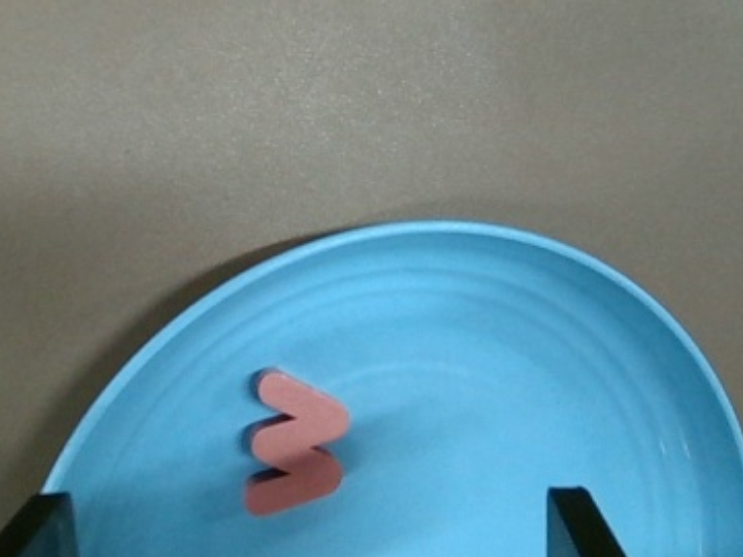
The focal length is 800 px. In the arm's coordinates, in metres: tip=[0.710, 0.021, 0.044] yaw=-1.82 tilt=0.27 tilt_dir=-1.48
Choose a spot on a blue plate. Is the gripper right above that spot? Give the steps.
Blue plate: at (500, 370)
Where the gripper would land: (282, 443)
Offset right in the picture: about 0.062 m
Offset up in the picture: about 0.014 m
Picture right, in the arm's axes = (cos(yaw), sin(yaw)) = (cos(-1.82), sin(-1.82)) = (-0.247, -0.969)
Picture up, in the arm's axes = (-sin(yaw), cos(yaw)) = (0.969, -0.247)
Move = offset right * picture right + offset up * picture up = 0.062 * (-0.247, -0.969) + 0.014 * (0.969, -0.247) = (-0.002, -0.064) m
New position = tip + move = (0.710, 0.021) + (-0.002, -0.064) = (0.708, -0.043) m
Distance to move = sqrt((-0.002)^2 + (-0.064)^2) = 0.064 m
Lined up (within 0.02 m)? 0.064 >= 0.02, so no
